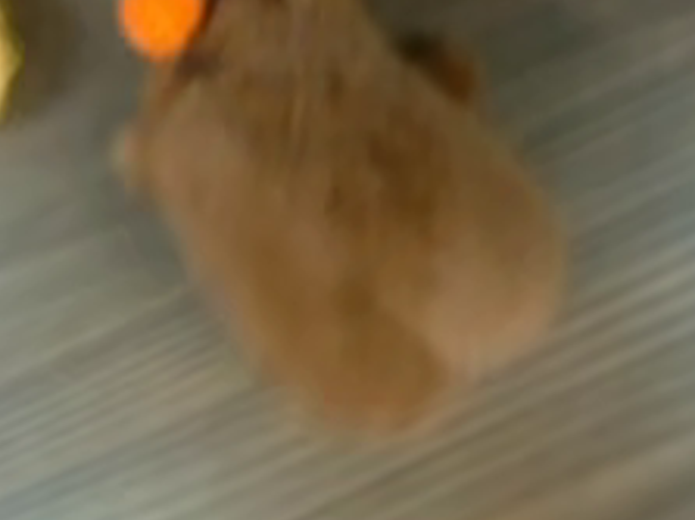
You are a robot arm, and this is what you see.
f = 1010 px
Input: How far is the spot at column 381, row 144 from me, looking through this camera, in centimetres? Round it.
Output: 22 cm
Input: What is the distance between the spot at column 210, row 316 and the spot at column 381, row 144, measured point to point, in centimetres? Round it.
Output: 10 cm
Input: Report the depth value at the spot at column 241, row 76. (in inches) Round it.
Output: 9 in
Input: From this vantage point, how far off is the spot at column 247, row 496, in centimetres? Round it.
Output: 32 cm
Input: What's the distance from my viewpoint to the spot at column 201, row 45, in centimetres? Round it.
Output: 23 cm
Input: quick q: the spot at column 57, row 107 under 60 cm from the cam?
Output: yes
